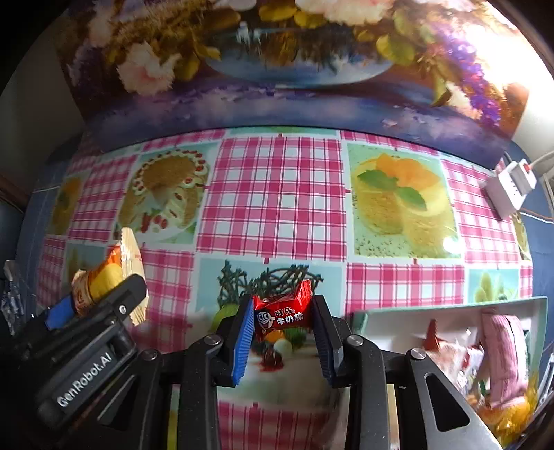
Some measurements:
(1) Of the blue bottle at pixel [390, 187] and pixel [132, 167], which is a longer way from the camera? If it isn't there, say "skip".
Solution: skip
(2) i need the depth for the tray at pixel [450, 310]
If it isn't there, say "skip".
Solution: Somewhere near 4.6 in.
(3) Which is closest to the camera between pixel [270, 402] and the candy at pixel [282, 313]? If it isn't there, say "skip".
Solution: The candy at pixel [282, 313] sits closer.
